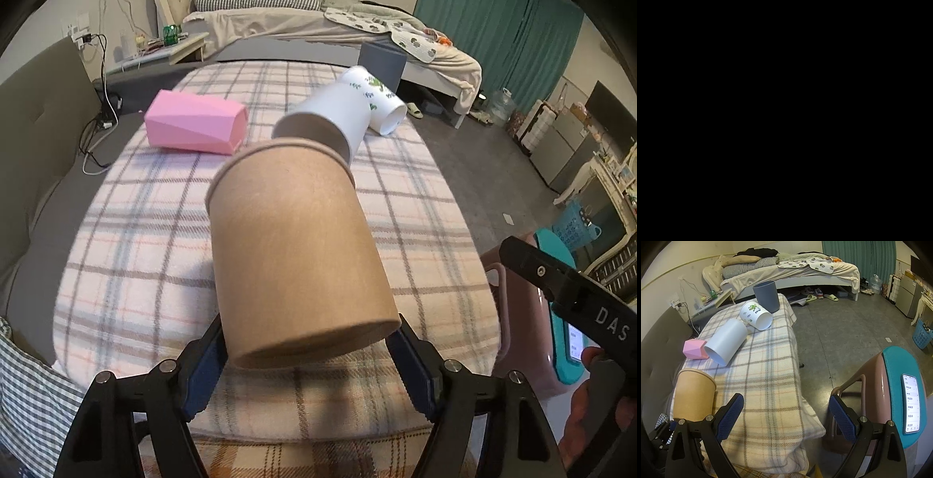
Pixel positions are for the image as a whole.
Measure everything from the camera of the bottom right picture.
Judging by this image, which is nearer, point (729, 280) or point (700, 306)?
point (700, 306)

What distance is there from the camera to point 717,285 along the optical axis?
1086 millimetres

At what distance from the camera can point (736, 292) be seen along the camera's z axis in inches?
47.26

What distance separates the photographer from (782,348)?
0.24m

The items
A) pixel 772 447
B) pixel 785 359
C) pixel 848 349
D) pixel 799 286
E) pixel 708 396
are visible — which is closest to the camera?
pixel 772 447

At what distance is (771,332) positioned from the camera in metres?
0.28

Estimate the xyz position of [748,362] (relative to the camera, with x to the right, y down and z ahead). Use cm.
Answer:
(-8.3, -0.2, 23.2)

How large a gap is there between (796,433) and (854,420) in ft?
0.33

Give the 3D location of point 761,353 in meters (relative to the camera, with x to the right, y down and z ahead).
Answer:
(-0.054, -0.021, 0.240)

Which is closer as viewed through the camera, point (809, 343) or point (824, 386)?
point (824, 386)

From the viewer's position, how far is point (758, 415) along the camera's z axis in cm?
16.3

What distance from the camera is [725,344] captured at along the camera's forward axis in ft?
0.68

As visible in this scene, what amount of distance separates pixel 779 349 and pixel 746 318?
131 mm

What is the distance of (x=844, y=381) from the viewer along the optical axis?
68.9 centimetres

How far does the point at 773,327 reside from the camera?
291mm

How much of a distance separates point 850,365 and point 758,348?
732mm

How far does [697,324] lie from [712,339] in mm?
928
